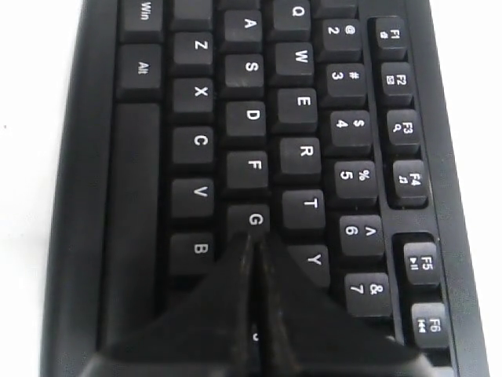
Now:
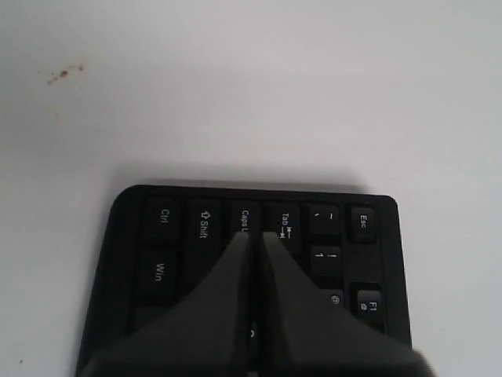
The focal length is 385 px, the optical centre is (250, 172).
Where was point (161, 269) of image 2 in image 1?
[149, 9]
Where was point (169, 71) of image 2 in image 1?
out of view
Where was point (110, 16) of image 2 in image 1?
out of view
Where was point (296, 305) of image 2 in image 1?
on the gripper
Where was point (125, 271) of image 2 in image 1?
[109, 16]
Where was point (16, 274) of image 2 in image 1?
out of view
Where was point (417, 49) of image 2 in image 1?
out of view
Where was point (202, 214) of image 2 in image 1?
out of view
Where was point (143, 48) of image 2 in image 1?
out of view
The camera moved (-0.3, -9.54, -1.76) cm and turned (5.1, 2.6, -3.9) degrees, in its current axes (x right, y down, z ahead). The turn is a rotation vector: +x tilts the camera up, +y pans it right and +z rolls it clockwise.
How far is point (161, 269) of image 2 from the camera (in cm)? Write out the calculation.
In image 1: (149, 9)
Lens distortion: small
Corrected for the turn = (149, 9) rotated by (-5.1, -2.6, 3.9) degrees = (144, 39)
Parallax in y = 39 - 269 = -230 px
Pixels from centre = 39 - 172 = -133 px
Depth = (focal length × move down - pixels from centre × move ahead) / parallax = (385 × (-9.54) - (-133) × (-1.76)) / (-230) = (-3672.9 - 234.08) / (-230) = -3906.98 / (-230) = 17.0 cm
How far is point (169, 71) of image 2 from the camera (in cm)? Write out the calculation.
In image 1: out of view, so can't triangulate
Depth ≈ 22.6 cm
